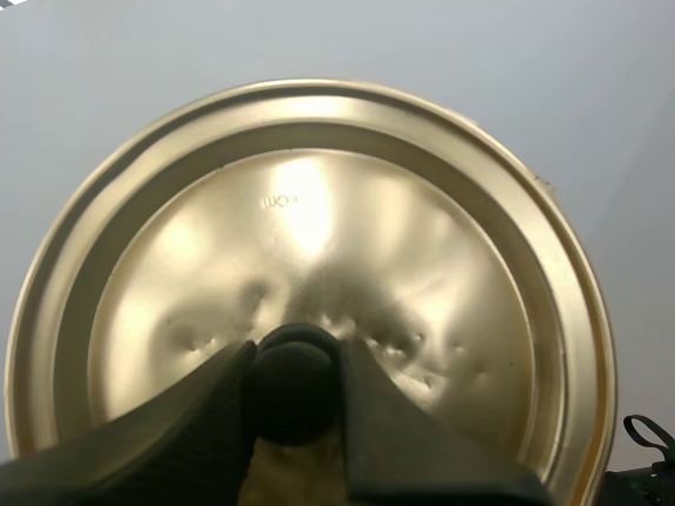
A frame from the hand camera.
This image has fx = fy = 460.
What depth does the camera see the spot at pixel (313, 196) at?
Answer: roughly 14.5 centimeters
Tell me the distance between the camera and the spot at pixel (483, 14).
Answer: roughly 44.4 centimeters
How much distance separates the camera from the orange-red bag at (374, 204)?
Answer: I can't answer that: there isn't an orange-red bag in the photo.
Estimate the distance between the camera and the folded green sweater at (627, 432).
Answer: I'd need a view that shows the folded green sweater, and this one doesn't.
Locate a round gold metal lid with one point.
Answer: (316, 200)
